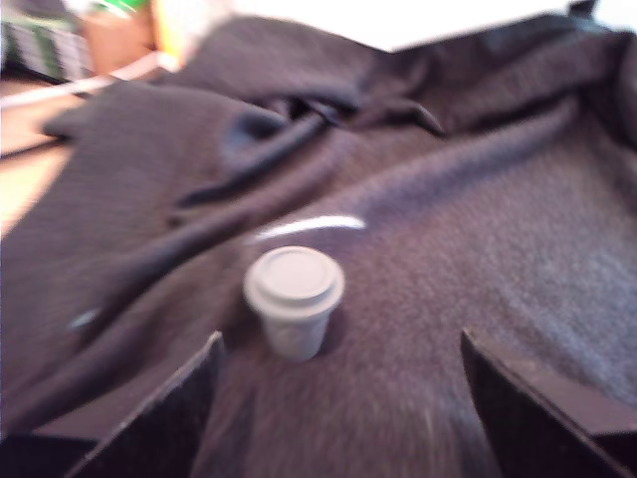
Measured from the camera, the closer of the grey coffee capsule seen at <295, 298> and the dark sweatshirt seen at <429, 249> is the grey coffee capsule.
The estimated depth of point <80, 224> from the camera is 0.23 metres.
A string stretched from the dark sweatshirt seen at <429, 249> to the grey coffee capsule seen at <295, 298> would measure 0.11 metres.
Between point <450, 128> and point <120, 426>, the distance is 0.31 metres.
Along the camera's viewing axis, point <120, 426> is 0.08 metres out.
